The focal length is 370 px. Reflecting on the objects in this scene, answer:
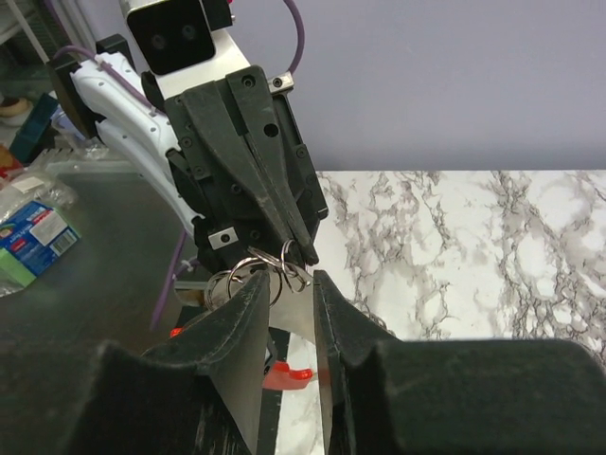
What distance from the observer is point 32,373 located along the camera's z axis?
3.3cm

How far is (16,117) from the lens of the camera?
6.907ft

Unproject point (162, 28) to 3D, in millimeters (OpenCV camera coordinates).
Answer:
(-79, -110, 202)

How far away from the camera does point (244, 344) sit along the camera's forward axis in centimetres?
9.3

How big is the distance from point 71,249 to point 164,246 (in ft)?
0.555

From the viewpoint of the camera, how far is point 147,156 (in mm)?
460

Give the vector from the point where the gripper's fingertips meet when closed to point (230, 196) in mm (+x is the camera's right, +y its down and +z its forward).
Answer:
(-39, -39, 74)

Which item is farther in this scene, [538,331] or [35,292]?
[35,292]

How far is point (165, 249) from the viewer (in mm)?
620

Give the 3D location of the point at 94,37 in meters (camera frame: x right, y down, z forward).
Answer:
(-0.359, -0.326, 0.625)

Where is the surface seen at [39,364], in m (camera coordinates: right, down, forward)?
(-0.024, 0.012, 0.033)

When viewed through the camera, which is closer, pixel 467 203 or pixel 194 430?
pixel 194 430

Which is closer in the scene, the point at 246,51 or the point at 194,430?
the point at 194,430

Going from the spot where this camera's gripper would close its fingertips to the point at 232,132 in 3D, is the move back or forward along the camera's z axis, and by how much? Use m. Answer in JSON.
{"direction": "forward", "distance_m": 0.053}

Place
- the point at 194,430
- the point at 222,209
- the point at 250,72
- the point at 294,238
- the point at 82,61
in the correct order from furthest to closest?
1. the point at 82,61
2. the point at 222,209
3. the point at 250,72
4. the point at 294,238
5. the point at 194,430

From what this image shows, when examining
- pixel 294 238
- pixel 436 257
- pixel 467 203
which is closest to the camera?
pixel 294 238

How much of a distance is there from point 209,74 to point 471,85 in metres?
0.519

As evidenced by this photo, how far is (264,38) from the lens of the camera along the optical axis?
1.901 feet

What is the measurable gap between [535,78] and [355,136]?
11.91 inches

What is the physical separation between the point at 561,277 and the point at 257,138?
1.707ft

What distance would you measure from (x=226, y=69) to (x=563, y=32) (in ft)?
1.814

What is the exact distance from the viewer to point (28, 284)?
597 mm

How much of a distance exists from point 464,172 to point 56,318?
72.1 centimetres

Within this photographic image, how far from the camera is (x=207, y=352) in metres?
0.073

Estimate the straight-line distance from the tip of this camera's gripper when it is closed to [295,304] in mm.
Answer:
18

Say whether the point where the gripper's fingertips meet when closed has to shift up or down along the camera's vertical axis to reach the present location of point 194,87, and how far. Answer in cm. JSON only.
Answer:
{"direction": "up", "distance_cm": 9.9}

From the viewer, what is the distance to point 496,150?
690mm
